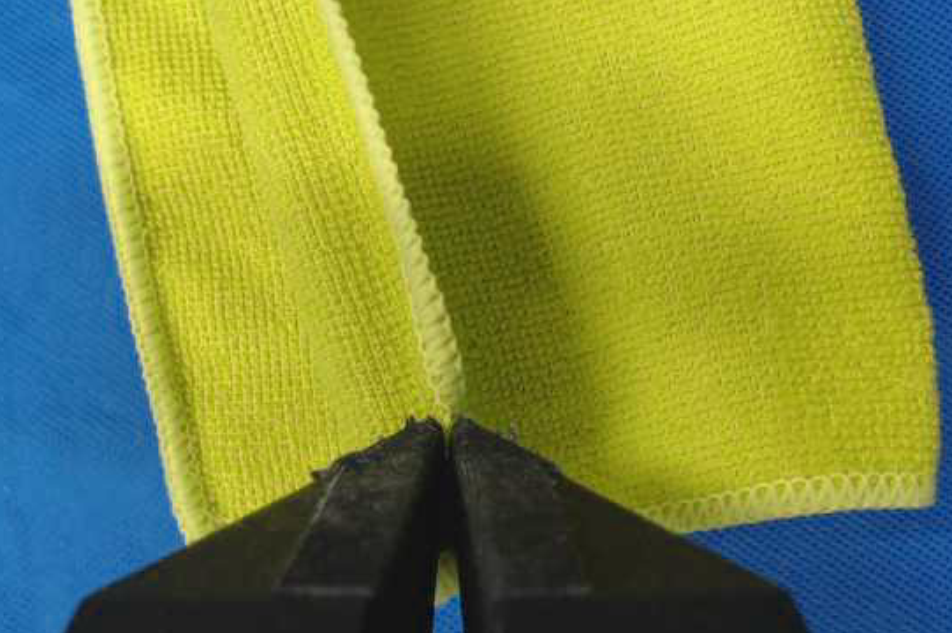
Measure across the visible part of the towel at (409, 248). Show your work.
True size ≈ 13.2 cm
Opposite edges: (118, 254), (911, 240)
Size in the image = √((911 - 118)² + (254 - 240)²) = 793 px
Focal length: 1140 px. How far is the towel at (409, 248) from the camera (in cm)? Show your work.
Distance from the camera = focal length · true size / size in the image = 1140 · 13.2 / 793 = 19.0 cm
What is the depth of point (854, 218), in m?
0.19
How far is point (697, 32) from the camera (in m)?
0.20
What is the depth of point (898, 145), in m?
0.21
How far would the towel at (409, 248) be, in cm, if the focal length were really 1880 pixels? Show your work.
Distance from the camera = focal length · true size / size in the image = 1880 · 13.2 / 793 = 31.3 cm
